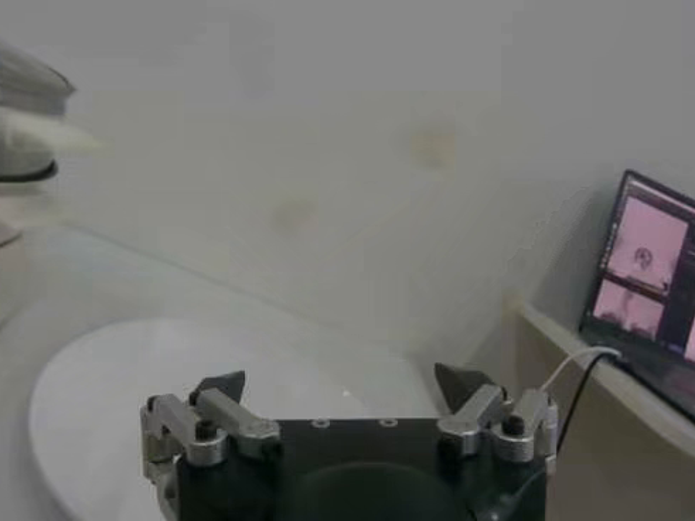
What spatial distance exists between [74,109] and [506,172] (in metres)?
0.653

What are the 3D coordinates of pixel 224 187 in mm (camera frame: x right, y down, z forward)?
(-188, -110, 701)

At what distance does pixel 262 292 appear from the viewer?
2.414 feet

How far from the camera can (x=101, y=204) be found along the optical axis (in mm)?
683

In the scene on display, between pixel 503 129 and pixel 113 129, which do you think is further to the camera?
pixel 503 129

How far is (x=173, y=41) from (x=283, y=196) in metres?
0.266

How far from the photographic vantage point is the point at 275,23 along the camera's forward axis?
662mm

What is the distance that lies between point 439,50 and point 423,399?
19.86 inches

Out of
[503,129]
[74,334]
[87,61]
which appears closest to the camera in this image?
[74,334]

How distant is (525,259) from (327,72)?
432 mm

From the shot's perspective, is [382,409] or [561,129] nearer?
[382,409]

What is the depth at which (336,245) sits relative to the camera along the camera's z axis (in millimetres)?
740

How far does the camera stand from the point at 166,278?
0.646 metres

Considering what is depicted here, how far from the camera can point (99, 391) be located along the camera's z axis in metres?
0.362

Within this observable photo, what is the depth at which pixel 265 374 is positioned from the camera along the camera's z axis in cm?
50.8

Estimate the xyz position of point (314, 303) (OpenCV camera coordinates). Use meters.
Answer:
(-0.054, 0.070, 0.753)

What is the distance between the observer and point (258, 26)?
25.98 inches

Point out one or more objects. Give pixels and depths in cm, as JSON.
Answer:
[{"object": "laptop", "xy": [694, 292], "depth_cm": 73.3}, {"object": "plate", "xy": [119, 382], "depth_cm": 38.6}]
